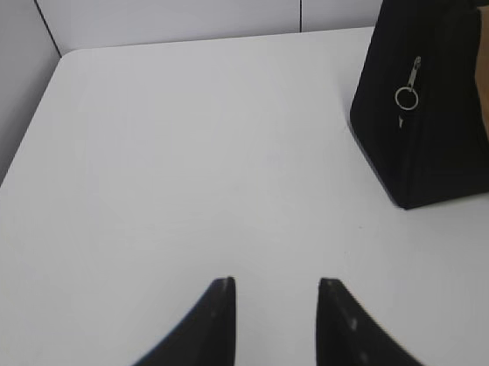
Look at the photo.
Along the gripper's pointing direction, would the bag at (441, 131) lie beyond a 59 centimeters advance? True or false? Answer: false
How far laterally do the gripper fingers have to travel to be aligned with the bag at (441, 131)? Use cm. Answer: right 14.3 centimeters
